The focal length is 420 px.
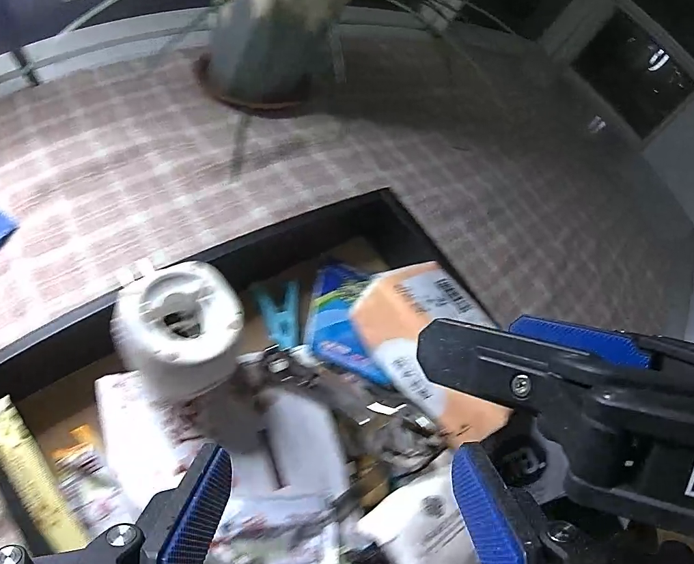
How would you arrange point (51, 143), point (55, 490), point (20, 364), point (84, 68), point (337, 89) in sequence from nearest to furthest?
point (55, 490) → point (20, 364) → point (51, 143) → point (84, 68) → point (337, 89)

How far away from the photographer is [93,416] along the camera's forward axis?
20.1 centimetres

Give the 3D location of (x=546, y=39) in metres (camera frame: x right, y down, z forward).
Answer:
(0.651, -0.828, 1.116)

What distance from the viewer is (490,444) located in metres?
0.267

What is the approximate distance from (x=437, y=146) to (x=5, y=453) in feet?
1.652

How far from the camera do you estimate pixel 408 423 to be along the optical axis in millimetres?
207

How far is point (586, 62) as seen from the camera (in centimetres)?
110.4

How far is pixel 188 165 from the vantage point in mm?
329

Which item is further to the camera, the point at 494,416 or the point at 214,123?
the point at 214,123

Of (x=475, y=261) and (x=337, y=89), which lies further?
(x=337, y=89)

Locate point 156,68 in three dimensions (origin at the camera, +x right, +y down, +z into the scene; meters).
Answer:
(-0.205, -0.243, 0.388)

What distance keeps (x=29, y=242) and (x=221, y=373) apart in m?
0.198

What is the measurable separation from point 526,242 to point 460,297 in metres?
0.231

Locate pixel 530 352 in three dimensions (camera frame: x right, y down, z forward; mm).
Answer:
(43, 16, 92)

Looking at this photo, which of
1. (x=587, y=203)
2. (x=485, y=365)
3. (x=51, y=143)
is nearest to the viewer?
(x=485, y=365)

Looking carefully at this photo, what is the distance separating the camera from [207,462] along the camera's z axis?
0.096 metres

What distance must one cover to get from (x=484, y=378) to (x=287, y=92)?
39.3 cm

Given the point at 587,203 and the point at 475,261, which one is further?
the point at 587,203

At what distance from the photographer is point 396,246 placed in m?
0.330

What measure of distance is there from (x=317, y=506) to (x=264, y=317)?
0.426 feet

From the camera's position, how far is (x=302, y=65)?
0.383 metres

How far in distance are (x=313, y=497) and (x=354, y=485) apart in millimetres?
29

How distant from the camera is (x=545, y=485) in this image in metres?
0.249
